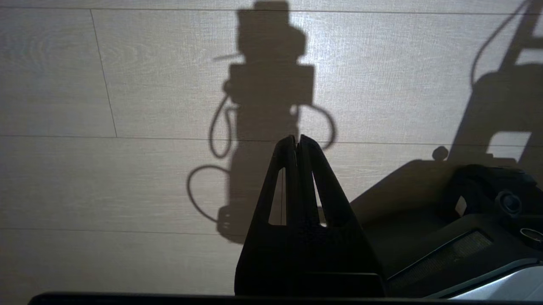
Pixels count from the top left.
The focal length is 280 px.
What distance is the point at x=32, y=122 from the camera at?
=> 46.6 cm
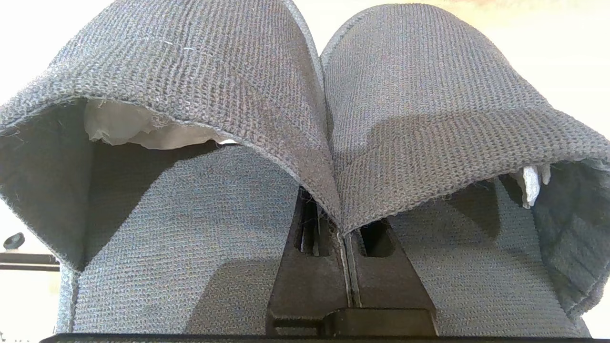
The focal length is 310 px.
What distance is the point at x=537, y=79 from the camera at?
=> 58.3 cm
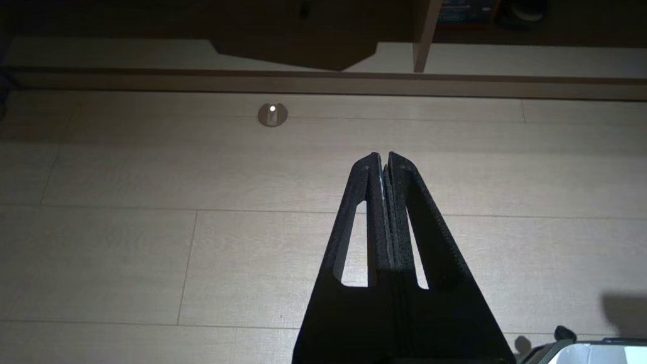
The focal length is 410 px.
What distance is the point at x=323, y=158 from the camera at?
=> 77.5 cm
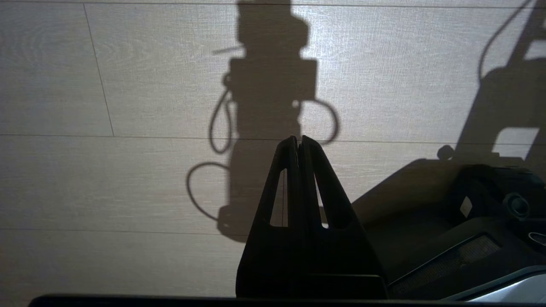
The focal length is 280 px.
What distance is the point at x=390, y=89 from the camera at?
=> 41.7 cm
